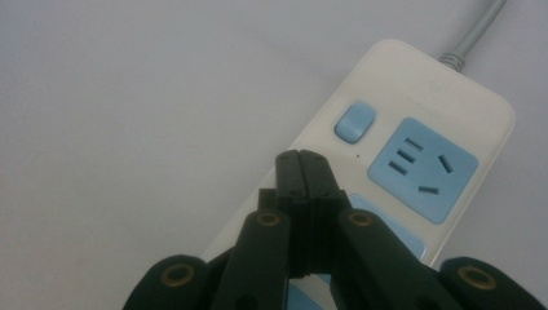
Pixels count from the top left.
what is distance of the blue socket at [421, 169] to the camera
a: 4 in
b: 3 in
a
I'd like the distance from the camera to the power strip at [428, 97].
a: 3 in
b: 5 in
b
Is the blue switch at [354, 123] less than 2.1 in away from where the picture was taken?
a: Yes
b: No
b
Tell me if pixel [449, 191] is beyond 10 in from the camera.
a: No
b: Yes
a
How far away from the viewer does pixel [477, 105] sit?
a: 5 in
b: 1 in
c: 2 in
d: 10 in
a
